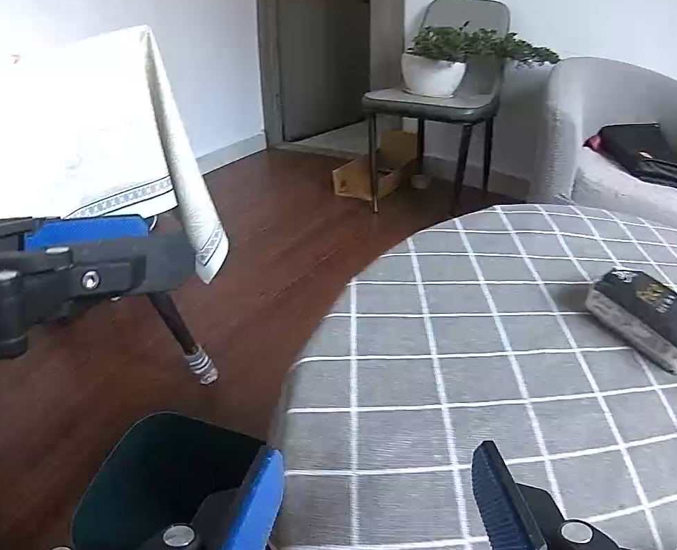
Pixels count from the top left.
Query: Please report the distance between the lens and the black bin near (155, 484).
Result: ~492 mm
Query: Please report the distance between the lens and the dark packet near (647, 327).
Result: ~190 mm
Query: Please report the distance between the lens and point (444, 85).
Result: ~1337 mm
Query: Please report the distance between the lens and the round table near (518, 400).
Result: ~178 mm
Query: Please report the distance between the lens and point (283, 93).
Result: ~2324 mm
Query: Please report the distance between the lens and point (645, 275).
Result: ~219 mm
